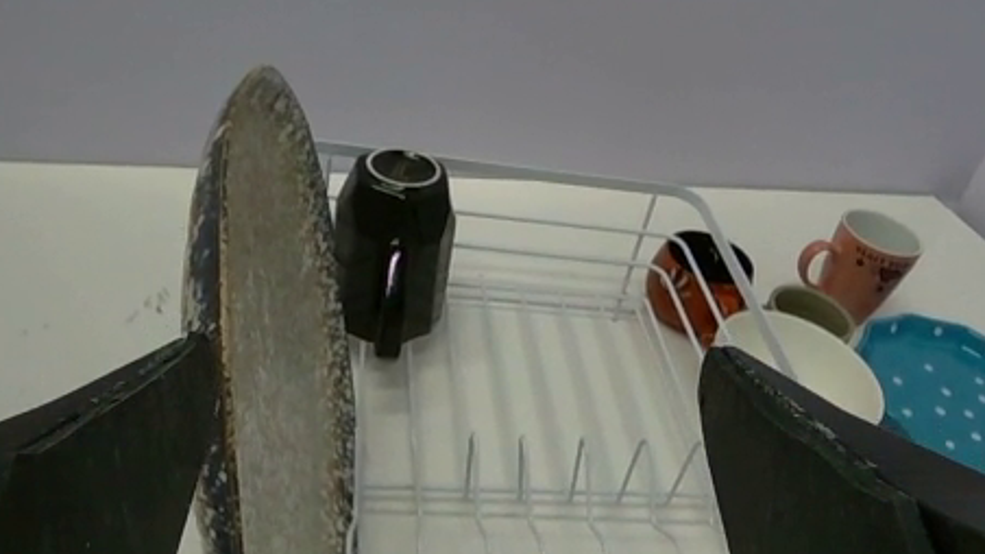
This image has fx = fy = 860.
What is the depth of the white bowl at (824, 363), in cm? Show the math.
True span ≈ 11.1 cm
Opposite edges: (737, 314), (884, 399)
Span in pixels = sqrt((884 - 737)^2 + (399 - 314)^2) = 170 px
Depth = focal length * true span / span in pixels = 860 * 11.1 / 170 = 56.2 cm
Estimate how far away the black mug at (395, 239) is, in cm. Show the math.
True span ≈ 13.2 cm
Opposite edges: (395, 149), (395, 356)
Span in pixels = 356 - 149 = 207 px
Depth = focal length * true span / span in pixels = 860 * 13.2 / 207 = 54.8 cm
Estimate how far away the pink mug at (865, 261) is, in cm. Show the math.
True span ≈ 6.5 cm
Opposite edges: (832, 236), (896, 286)
Span in pixels = sqrt((896 - 832)^2 + (286 - 236)^2) = 81 px
Depth = focal length * true span / span in pixels = 860 * 6.5 / 81 = 69.0 cm
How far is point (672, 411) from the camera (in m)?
0.61
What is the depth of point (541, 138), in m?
0.80
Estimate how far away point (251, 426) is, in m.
0.30
